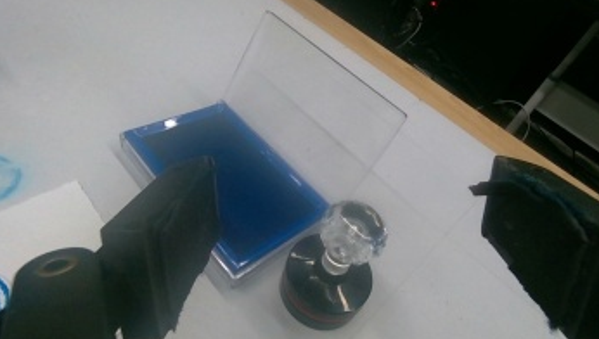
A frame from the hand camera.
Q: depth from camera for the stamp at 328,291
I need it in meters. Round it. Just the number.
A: 0.21
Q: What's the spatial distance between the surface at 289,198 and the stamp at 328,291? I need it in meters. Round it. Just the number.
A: 0.08
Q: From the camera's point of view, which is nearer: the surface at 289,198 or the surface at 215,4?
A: surface at 289,198
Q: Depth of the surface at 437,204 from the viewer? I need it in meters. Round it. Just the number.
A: 0.31
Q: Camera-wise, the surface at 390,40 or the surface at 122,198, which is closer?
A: surface at 122,198
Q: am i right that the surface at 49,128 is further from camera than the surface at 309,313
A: yes
